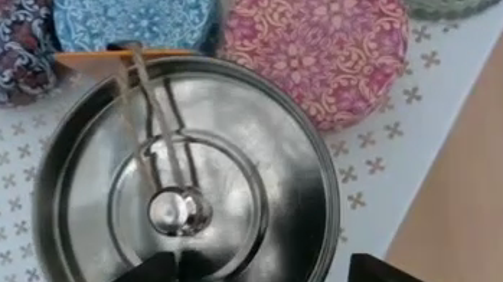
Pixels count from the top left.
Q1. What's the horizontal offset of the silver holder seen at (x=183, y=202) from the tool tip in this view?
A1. left 18 mm

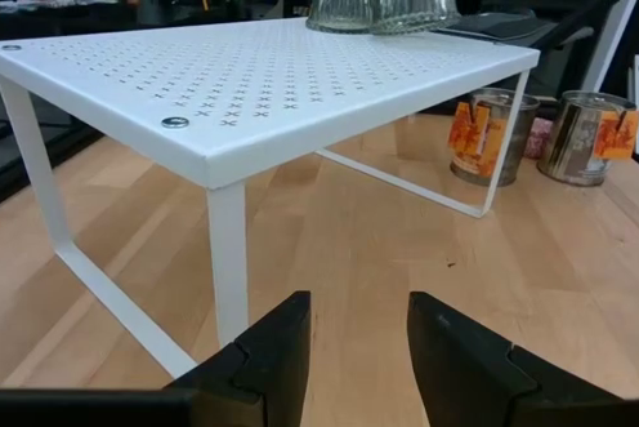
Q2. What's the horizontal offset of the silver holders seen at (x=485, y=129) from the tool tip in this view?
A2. right 164 mm

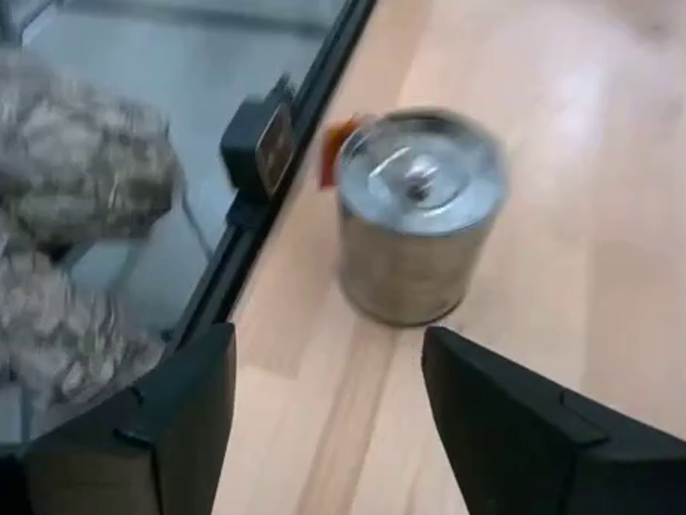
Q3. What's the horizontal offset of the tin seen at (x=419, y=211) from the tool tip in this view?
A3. right 44 mm

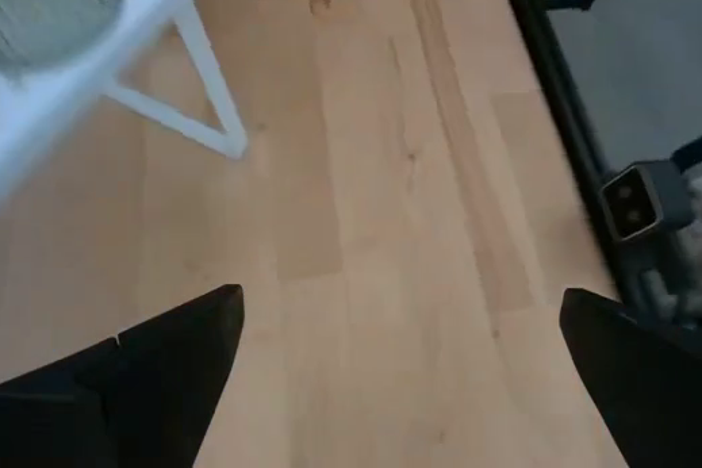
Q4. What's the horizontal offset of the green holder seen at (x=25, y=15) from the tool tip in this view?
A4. left 135 mm

